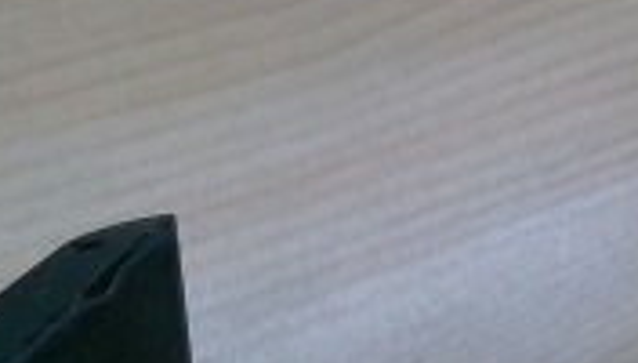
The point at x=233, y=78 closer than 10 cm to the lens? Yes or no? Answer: No.
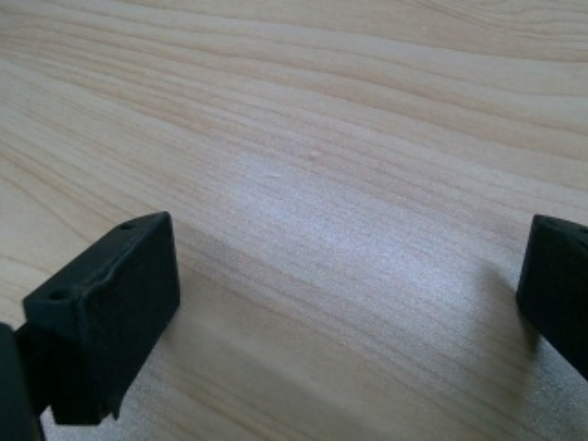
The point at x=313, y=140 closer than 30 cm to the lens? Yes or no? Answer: Yes.
